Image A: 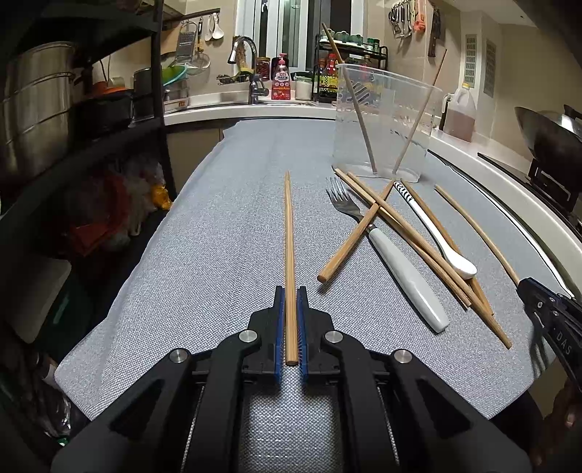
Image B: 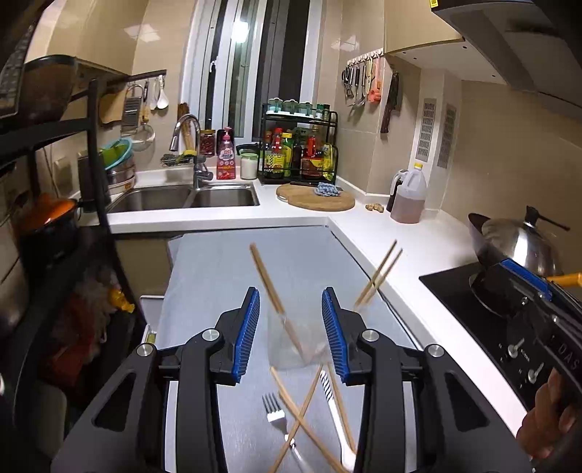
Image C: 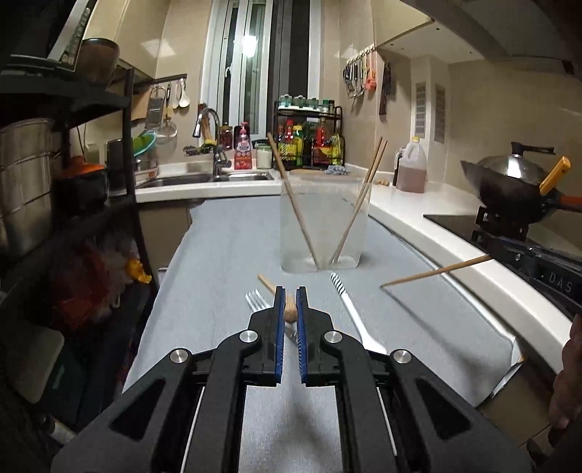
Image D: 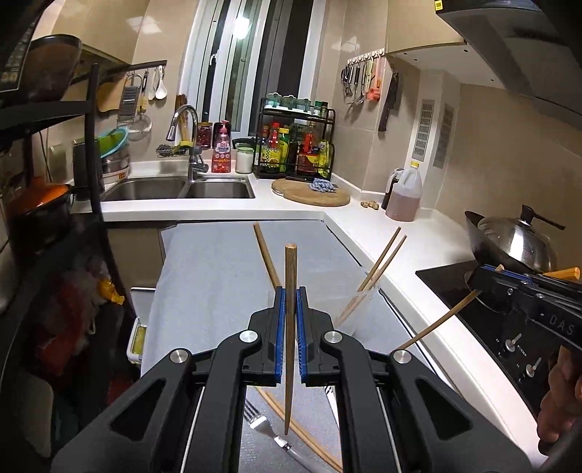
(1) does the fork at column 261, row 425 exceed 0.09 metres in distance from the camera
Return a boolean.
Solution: true
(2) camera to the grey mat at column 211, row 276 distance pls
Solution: about 0.483 metres
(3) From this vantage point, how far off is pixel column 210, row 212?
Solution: about 0.697 metres
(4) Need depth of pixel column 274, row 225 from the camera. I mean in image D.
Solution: about 0.742 metres
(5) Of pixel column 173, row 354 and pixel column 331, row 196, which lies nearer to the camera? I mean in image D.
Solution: pixel column 173, row 354
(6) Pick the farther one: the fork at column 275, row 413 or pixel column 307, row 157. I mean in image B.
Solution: pixel column 307, row 157
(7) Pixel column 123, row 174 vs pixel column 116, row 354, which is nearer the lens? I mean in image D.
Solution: pixel column 116, row 354
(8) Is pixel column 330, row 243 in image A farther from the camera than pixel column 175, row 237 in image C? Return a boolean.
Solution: false
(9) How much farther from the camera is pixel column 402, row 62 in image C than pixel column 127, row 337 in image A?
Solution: 0.677 metres
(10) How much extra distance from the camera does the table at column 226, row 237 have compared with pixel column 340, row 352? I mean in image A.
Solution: about 0.109 metres
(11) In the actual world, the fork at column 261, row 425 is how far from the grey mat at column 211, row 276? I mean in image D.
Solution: about 0.341 metres
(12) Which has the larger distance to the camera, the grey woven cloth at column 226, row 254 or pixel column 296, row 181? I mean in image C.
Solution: the grey woven cloth at column 226, row 254
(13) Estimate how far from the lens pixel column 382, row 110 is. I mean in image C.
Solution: about 0.868 metres
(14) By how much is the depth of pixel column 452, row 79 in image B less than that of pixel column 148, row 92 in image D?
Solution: 0.235 metres
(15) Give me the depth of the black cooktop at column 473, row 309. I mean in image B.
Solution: about 0.389 metres
